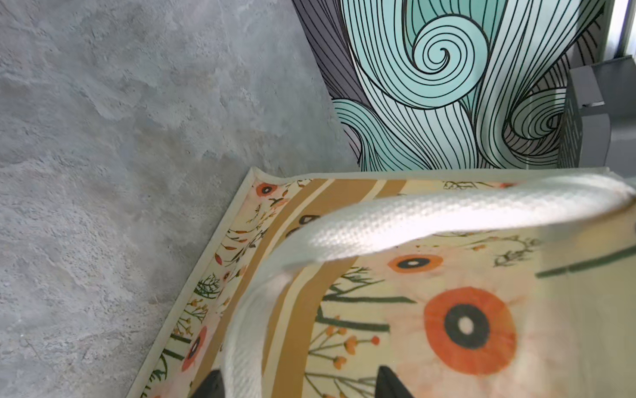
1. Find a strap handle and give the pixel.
(430,218)
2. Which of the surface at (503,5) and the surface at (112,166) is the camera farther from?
the surface at (503,5)
